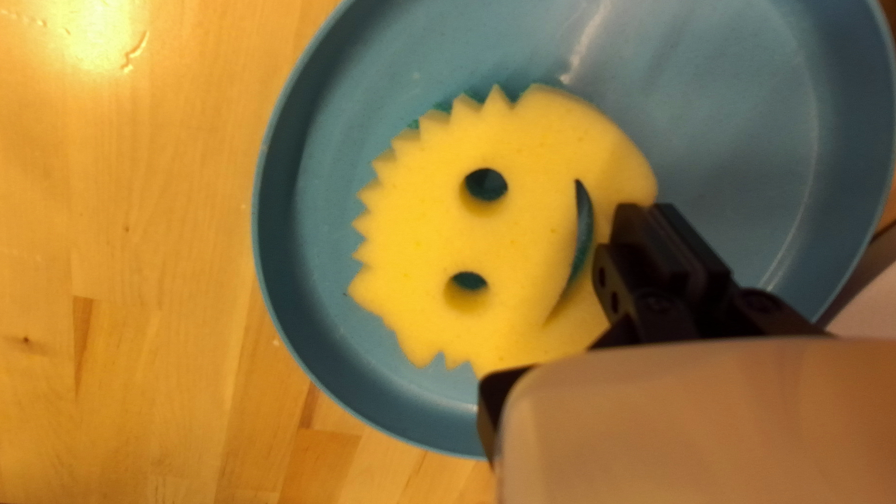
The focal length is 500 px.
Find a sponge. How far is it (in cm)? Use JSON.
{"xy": [421, 224], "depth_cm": 16.4}
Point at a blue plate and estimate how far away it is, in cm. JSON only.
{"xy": [737, 122], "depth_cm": 19.8}
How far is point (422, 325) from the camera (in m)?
0.175
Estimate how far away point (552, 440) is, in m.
0.067
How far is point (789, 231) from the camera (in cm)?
22.8
